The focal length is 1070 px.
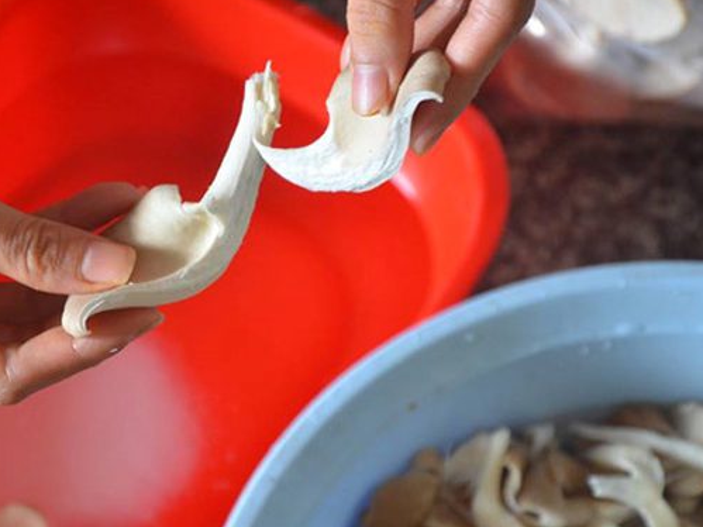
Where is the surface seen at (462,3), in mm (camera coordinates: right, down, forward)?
(58, -136, 564)

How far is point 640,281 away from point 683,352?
0.25 ft

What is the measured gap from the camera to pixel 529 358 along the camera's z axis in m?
0.66

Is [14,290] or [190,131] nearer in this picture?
[14,290]

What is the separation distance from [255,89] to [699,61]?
406 millimetres

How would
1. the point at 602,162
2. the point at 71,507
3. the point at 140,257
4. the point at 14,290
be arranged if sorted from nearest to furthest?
the point at 140,257
the point at 14,290
the point at 71,507
the point at 602,162

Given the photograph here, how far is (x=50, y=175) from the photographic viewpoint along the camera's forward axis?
2.78ft

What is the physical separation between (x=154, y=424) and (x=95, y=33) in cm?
32

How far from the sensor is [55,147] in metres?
0.85

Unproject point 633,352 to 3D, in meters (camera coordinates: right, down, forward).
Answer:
(0.18, 0.06, 0.68)

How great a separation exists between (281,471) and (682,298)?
0.26 m

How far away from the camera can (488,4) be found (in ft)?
1.73

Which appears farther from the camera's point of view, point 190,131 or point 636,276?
point 190,131

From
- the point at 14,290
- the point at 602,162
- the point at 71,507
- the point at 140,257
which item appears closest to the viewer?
the point at 140,257

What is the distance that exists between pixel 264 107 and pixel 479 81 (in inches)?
4.4

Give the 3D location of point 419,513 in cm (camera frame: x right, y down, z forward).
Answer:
(4, 15, 66)

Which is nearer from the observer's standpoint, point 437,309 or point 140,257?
point 140,257

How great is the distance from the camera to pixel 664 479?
0.67m

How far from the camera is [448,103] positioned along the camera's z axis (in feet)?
1.74

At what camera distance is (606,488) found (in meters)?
0.66

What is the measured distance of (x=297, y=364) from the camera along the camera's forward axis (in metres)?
0.81

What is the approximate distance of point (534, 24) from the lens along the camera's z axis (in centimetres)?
80

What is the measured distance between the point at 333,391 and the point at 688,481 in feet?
0.78
